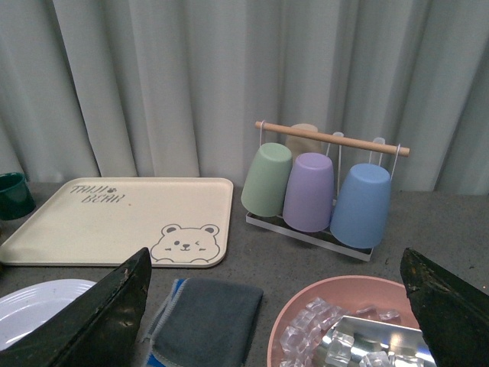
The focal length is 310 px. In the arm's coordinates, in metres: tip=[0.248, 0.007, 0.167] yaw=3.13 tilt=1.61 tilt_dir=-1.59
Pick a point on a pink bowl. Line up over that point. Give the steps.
Pink bowl: pixel (350, 292)
Where the gripper would land: below the image
Offset right in the image ≈ 0.103 m
Offset up in the image ≈ 0.163 m
Image right, in the arm's axes = (cos(yaw), sin(yaw)) = (cos(3.13), sin(3.13)) = (-1.000, 0.012)
Image up, in the arm's axes = (-sin(yaw), cos(yaw)) = (-0.012, -1.000)
Move = offset right × image right + offset up × image up = 0.103 × (-1.000, 0.012) + 0.163 × (-0.012, -1.000) = (-0.105, -0.162) m
Target = tip + move = (0.248, 0.007) + (-0.105, -0.162) = (0.143, -0.155) m
Length of the move = √((-0.105)² + (-0.162)²) = 0.193 m
Lined up before the move (within 0.02 m)? 0.193 ≥ 0.02, so no
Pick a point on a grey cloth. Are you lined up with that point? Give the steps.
Grey cloth: pixel (202, 328)
Where the gripper would land: below the image
Offset right in the image ≈ -0.067 m
Offset up in the image ≈ 0.169 m
Image right, in the arm's axes = (cos(yaw), sin(yaw)) = (cos(3.13), sin(3.13)) = (-1.000, 0.012)
Image up, in the arm's axes = (-sin(yaw), cos(yaw)) = (-0.012, -1.000)
Move = offset right × image right + offset up × image up = -0.067 × (-1.000, 0.012) + 0.169 × (-0.012, -1.000) = (0.065, -0.170) m
Target = tip + move = (0.248, 0.007) + (0.065, -0.170) = (0.313, -0.163) m
Length of the move = √(0.065² + (-0.170)²) = 0.182 m
Lined up (within 0.02 m)? 0.182 ≥ 0.02, so no
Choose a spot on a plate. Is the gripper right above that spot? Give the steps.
Plate: pixel (27, 307)
Where the gripper would land: below the image
Offset right in the image ≈ -0.296 m
Offset up in the image ≈ 0.196 m
Image right, in the arm's axes = (cos(yaw), sin(yaw)) = (cos(3.13), sin(3.13)) = (-1.000, 0.012)
Image up, in the arm's axes = (-sin(yaw), cos(yaw)) = (-0.012, -1.000)
Move = offset right × image right + offset up × image up = -0.296 × (-1.000, 0.012) + 0.196 × (-0.012, -1.000) = (0.294, -0.200) m
Target = tip + move = (0.248, 0.007) + (0.294, -0.200) = (0.542, -0.193) m
Length of the move = √(0.294² + (-0.200)²) = 0.356 m
Lined up (within 0.02 m)? 0.356 ≥ 0.02, so no
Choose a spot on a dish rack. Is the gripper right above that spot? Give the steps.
Dish rack: pixel (323, 238)
Where the gripper would land: below the image
Offset right in the image ≈ 0.116 m
Offset up in the image ≈ 0.329 m
Image right, in the arm's axes = (cos(yaw), sin(yaw)) = (cos(3.13), sin(3.13)) = (-1.000, 0.012)
Image up, in the arm's axes = (-sin(yaw), cos(yaw)) = (-0.012, -1.000)
Move = offset right × image right + offset up × image up = 0.116 × (-1.000, 0.012) + 0.329 × (-0.012, -1.000) = (-0.120, -0.328) m
Target = tip + move = (0.248, 0.007) + (-0.120, -0.328) = (0.128, -0.321) m
Length of the move = √((-0.120)² + (-0.328)²) = 0.349 m
Lined up (within 0.02 m)? 0.349 ≥ 0.02, so no
